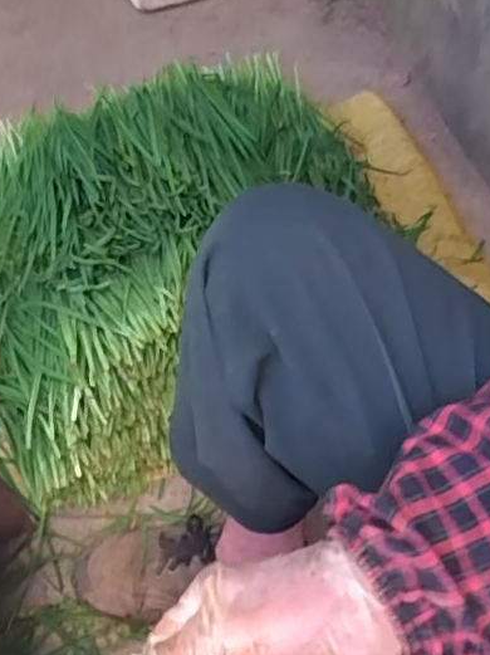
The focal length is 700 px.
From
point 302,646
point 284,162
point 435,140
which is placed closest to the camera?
point 302,646

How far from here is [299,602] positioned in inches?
13.20

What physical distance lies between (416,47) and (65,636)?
1.182m

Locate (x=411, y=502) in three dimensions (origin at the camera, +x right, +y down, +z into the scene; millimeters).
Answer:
(79, 84, 350)

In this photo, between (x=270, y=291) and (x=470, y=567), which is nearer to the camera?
(x=470, y=567)

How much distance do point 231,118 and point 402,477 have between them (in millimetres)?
693

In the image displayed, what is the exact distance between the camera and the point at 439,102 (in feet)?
4.129

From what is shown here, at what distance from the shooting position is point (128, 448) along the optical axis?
800 mm

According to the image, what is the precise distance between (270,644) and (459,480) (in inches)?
4.80

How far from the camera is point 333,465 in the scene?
474 millimetres

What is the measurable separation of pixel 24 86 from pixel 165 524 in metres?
0.920

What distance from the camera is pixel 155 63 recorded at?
1397 millimetres

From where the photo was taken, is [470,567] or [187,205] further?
[187,205]

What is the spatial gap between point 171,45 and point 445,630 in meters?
1.298

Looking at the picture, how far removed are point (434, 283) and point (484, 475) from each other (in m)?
0.140

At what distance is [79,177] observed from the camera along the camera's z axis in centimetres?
88.8

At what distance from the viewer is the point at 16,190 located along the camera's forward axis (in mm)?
957

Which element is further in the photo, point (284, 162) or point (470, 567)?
point (284, 162)

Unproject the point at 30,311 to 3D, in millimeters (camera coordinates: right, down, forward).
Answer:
(-265, -21, 843)

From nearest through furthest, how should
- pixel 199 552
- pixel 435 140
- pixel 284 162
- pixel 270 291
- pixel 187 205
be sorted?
pixel 270 291 < pixel 199 552 < pixel 187 205 < pixel 284 162 < pixel 435 140

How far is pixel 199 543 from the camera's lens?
73.8 cm

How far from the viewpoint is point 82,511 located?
84.3 centimetres

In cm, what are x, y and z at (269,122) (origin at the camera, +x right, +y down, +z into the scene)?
(3.3, -29.6, 101.4)
